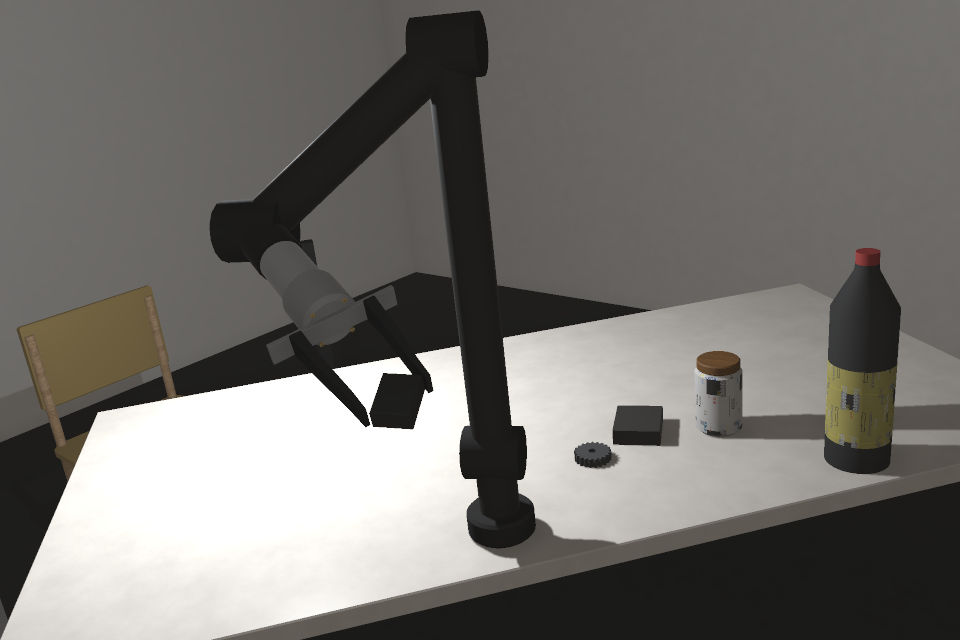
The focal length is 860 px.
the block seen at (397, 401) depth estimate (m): 0.73
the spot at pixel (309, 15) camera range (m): 4.69
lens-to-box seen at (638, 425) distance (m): 1.35
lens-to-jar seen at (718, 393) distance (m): 1.31
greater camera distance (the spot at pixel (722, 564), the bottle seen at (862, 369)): spot at pixel (722, 564)
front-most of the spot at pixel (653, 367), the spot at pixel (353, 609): spot at pixel (353, 609)
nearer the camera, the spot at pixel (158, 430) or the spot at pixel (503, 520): spot at pixel (503, 520)
